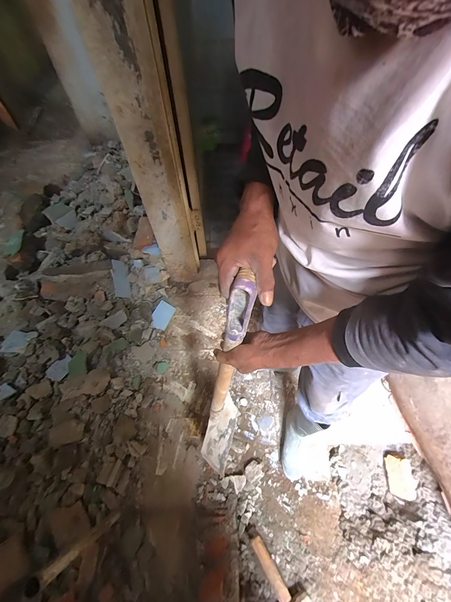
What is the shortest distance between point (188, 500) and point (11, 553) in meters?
0.541

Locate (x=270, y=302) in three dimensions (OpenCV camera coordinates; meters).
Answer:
(0.058, 0.002, 0.344)

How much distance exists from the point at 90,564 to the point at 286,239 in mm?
1099

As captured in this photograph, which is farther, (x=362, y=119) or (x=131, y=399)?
(x=131, y=399)

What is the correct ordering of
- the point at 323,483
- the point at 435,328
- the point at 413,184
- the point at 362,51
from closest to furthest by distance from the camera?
the point at 362,51
the point at 413,184
the point at 435,328
the point at 323,483

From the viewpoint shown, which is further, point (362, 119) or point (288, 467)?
point (288, 467)

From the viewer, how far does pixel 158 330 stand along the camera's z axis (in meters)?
1.324

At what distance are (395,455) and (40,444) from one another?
143.3cm

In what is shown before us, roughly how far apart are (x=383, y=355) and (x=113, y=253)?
1393 millimetres

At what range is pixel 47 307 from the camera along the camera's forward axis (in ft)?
4.338

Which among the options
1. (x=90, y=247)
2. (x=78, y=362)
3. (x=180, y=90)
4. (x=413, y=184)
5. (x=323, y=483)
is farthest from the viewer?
(x=90, y=247)

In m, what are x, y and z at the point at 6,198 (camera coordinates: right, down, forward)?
(-1.379, -0.644, 1.680)

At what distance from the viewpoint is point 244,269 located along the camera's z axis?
1.162ft

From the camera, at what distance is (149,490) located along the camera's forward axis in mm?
1011

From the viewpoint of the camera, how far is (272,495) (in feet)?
3.315

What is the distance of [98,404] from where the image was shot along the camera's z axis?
3.676ft

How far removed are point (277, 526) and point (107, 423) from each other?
74.6cm

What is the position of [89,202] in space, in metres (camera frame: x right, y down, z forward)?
(-0.746, -0.544, 1.470)

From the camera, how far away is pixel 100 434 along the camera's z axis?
1074mm

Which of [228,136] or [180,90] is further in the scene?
[228,136]

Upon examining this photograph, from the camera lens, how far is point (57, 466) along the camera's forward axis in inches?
37.93

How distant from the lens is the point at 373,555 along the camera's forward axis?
914mm

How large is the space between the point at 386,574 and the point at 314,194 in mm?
1260
